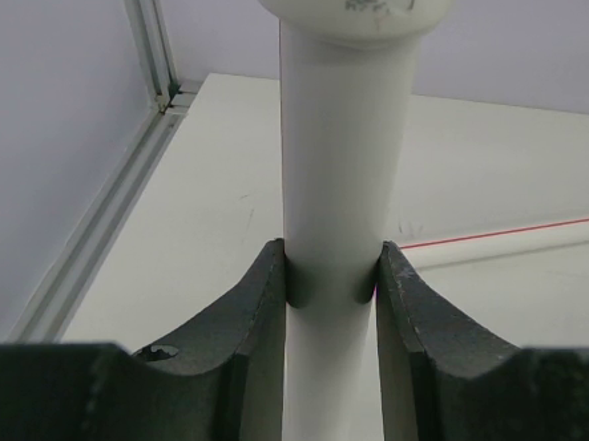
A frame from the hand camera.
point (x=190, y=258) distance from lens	48.2 cm
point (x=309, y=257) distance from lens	11.9 cm
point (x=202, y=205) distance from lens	52.5 cm
